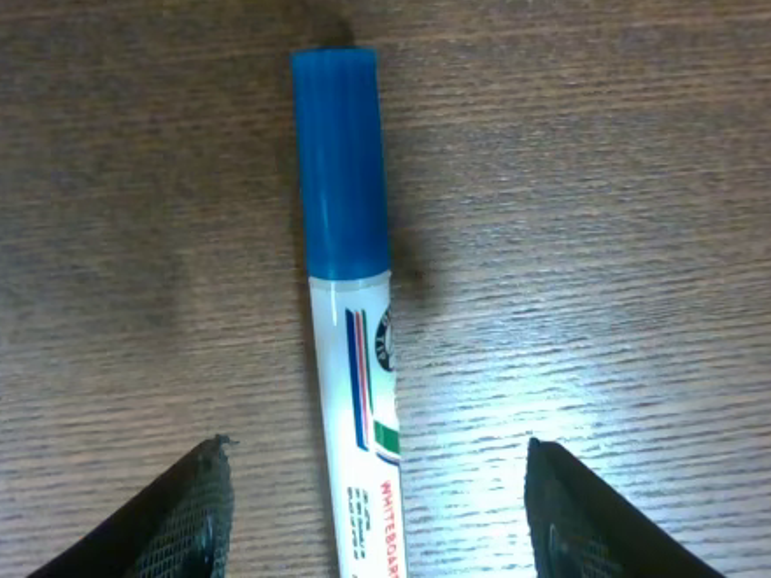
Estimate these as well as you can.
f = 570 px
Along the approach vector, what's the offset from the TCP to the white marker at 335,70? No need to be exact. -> 0.03 m
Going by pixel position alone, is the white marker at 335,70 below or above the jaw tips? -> above
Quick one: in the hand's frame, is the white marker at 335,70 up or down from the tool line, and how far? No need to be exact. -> up by 0.06 m
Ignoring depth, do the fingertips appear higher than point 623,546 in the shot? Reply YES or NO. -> YES
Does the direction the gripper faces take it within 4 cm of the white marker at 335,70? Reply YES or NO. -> NO
